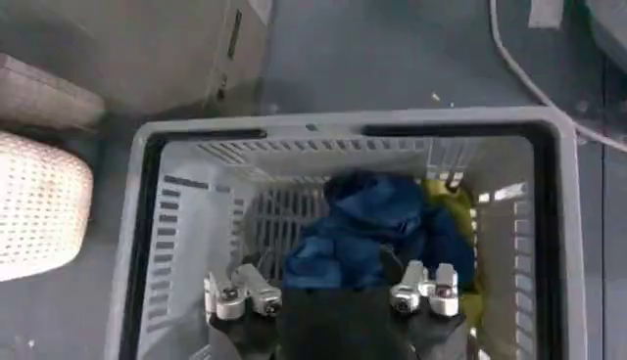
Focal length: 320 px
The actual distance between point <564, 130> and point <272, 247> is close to 0.486 m.
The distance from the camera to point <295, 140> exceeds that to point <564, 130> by 0.120 m.
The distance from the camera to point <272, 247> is 0.624 m.
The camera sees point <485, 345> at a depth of 0.466 m.
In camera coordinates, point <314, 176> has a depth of 0.576 m.
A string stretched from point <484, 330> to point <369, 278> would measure 0.185 m.
